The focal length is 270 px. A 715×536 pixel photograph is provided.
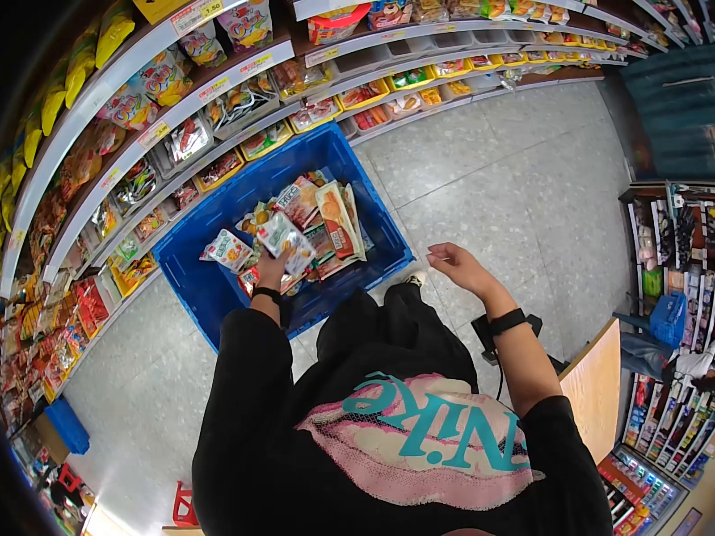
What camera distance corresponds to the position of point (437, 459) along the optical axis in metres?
0.205

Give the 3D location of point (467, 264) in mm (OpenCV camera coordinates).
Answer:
(193, -8, 455)

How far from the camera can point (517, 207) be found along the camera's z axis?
142.2 cm

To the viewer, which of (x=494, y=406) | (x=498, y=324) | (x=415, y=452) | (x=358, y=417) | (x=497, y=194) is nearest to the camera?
(x=415, y=452)

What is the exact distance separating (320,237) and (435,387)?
1.995ft

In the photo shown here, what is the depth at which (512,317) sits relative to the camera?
0.389 meters

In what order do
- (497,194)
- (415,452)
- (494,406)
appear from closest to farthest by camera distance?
(415,452) < (494,406) < (497,194)

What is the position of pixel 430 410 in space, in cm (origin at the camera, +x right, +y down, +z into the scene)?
(7.6, 15.4, 25.9)

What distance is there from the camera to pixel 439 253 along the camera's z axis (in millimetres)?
538

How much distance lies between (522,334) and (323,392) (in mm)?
308

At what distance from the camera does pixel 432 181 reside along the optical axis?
136.3 centimetres

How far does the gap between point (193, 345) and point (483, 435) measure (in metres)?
1.587

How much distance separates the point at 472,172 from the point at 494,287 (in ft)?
3.832

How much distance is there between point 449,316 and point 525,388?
3.987 ft

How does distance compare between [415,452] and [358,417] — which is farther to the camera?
[358,417]

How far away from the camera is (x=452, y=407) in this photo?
264mm

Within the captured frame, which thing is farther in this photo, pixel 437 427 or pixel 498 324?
pixel 498 324

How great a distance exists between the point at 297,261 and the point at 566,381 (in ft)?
3.826

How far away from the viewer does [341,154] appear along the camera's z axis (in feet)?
2.193

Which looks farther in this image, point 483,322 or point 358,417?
point 483,322

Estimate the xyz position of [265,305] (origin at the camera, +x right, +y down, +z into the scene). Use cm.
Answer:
(-18.5, 7.2, 52.5)

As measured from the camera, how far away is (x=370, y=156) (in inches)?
52.31

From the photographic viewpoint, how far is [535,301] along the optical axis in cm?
154.5
